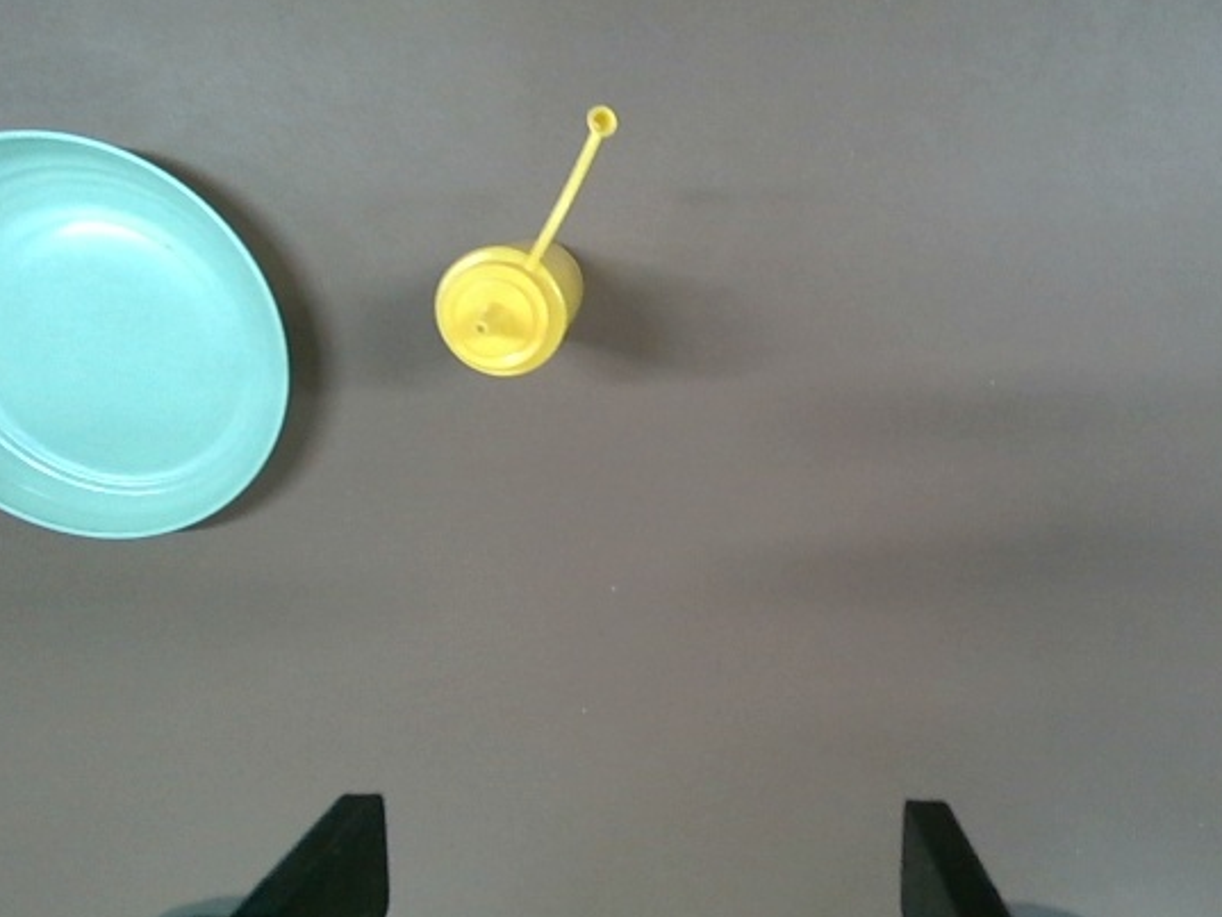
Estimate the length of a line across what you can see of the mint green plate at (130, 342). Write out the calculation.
Physical span ≈ 19.2 cm
Edge pixels: (133, 155), (133, 535)
Apparent span = 535 - 155 = 380 px
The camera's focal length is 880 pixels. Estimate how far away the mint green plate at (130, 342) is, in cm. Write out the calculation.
Depth = focal length × physical span / apparent span = 880 × 19.2 / 380 = 44.5 cm
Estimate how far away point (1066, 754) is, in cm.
55.4
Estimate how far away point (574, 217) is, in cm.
44.5
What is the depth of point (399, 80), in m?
0.42
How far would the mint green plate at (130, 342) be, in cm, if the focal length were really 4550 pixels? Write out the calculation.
Depth = focal length × physical span / apparent span = 4550 × 19.2 / 380 = 229.9 cm
